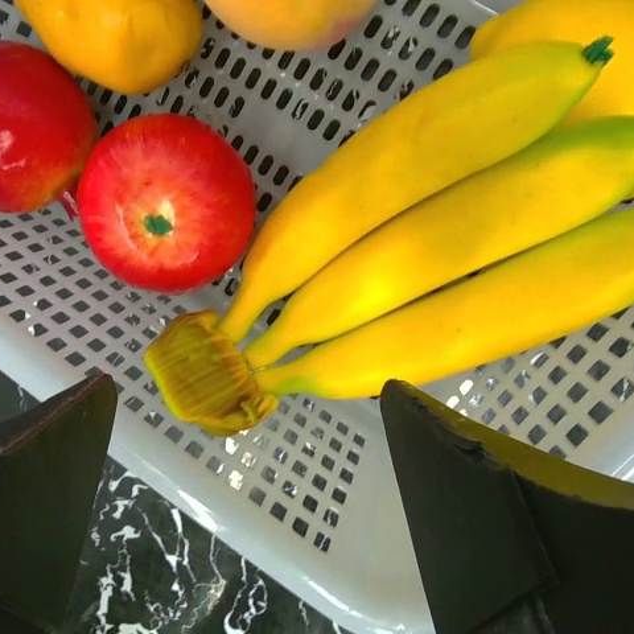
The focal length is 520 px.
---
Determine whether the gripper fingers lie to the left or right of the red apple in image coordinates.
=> right
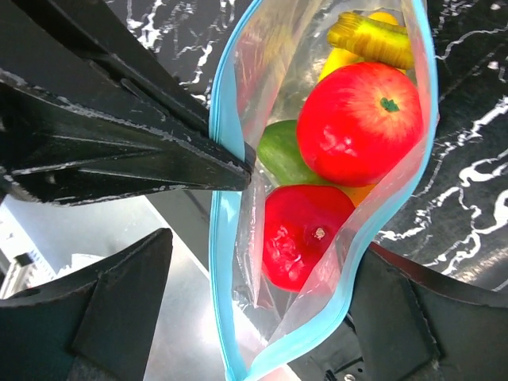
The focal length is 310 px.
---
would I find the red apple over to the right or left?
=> right
